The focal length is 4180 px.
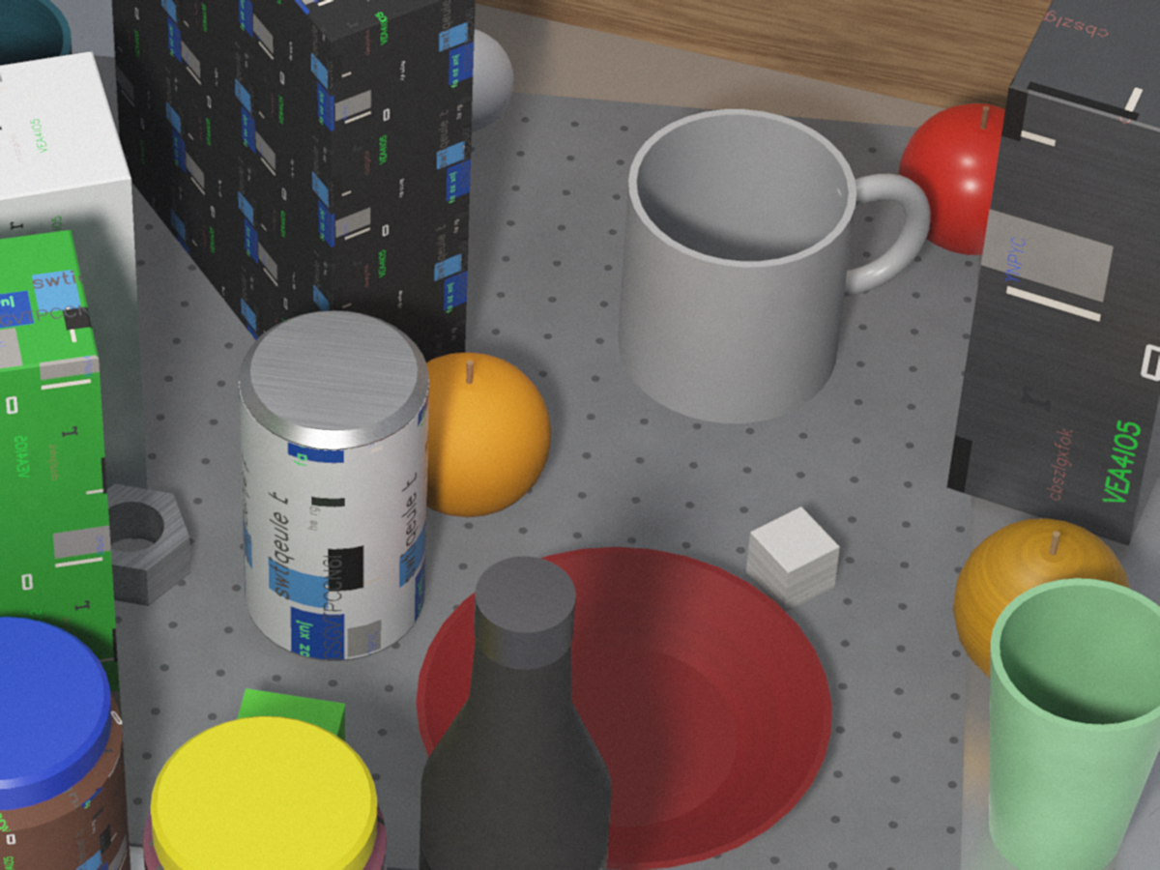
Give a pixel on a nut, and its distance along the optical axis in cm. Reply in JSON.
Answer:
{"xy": [156, 527], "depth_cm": 154.8}

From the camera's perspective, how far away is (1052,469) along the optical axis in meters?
1.561

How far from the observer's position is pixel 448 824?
129.6 centimetres

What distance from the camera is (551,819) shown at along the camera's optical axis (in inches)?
50.69

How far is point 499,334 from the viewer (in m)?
1.637

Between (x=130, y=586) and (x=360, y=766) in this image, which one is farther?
(x=130, y=586)

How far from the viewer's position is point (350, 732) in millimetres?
1499

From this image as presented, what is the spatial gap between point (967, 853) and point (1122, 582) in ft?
0.372

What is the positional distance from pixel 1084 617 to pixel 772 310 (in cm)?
19.3

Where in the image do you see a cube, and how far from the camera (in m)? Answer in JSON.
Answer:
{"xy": [793, 559], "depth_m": 1.532}

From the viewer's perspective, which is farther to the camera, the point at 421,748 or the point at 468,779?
the point at 421,748

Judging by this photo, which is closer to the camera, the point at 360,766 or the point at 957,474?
the point at 360,766

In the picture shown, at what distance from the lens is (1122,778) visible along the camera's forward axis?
1.421 m

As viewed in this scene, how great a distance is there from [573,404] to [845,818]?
22.0 centimetres

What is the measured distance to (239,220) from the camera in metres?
1.594

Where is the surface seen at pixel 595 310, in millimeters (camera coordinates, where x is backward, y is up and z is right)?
(-1649, 49, 6)

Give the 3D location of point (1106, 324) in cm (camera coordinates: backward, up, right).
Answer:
(-150.0, 4.0, 18.9)

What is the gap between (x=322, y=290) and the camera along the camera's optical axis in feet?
5.069

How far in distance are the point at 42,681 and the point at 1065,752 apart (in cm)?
34.2
